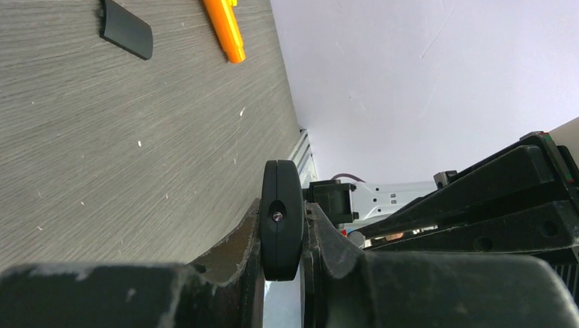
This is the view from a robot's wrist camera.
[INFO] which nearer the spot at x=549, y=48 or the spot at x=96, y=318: spot at x=96, y=318
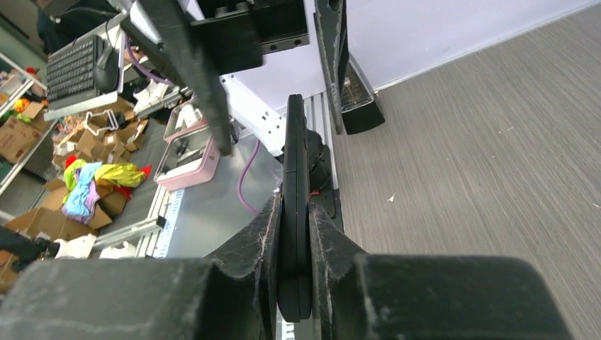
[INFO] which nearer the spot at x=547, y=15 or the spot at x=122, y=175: spot at x=547, y=15
